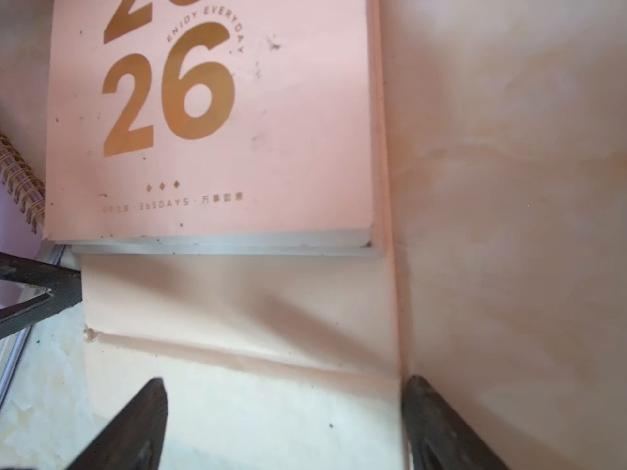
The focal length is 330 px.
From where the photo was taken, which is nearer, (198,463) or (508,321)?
(508,321)

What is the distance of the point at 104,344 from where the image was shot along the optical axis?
0.150 m

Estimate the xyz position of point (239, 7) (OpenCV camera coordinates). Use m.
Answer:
(-0.025, -0.070, 0.101)

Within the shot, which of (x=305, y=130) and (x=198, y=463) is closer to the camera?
(x=305, y=130)

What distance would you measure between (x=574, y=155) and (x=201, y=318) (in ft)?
0.420

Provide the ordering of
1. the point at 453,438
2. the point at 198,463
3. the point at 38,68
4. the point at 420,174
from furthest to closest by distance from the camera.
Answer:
the point at 38,68 → the point at 198,463 → the point at 420,174 → the point at 453,438

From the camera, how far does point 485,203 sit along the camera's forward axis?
0.096 metres

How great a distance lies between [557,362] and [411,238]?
4.5cm

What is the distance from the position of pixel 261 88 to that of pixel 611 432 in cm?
12.4

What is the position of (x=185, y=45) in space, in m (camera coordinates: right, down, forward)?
(-0.046, -0.063, 0.108)

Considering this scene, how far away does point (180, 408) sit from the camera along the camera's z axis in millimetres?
136

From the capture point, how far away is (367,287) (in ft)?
0.347

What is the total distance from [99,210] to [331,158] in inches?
3.77

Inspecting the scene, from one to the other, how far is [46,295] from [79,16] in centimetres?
12.2

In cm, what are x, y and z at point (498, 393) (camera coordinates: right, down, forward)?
(5.0, 4.0, 9.8)

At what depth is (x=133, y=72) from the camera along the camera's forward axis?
0.115 m

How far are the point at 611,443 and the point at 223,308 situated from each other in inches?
4.48

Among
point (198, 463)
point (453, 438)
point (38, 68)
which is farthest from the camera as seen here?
point (38, 68)

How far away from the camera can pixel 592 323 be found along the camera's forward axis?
0.294 feet

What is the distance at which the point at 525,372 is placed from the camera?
0.095m

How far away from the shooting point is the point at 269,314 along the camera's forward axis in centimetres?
11.8

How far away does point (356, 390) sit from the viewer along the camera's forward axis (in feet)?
0.358

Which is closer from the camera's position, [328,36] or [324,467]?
[328,36]
